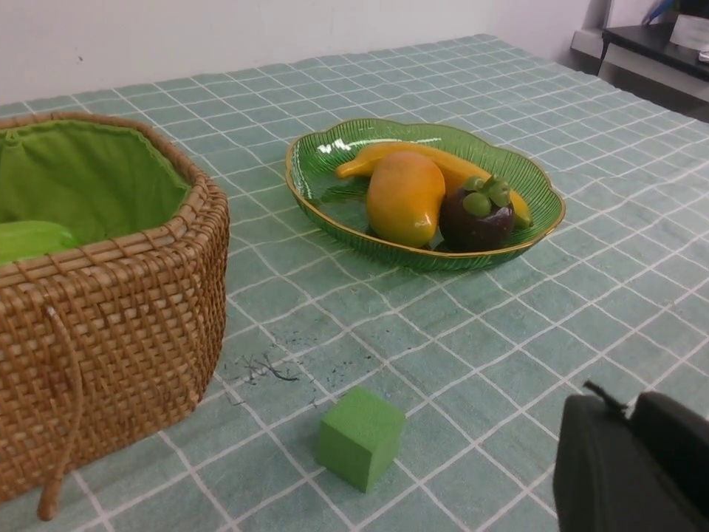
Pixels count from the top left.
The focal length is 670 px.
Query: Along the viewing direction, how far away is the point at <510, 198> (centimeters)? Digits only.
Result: 58
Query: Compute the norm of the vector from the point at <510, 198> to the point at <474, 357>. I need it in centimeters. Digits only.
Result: 16
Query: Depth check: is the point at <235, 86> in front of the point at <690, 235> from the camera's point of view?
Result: No
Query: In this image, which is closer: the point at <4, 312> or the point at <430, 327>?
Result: point at <4, 312>
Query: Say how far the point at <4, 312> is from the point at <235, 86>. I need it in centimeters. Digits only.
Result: 66
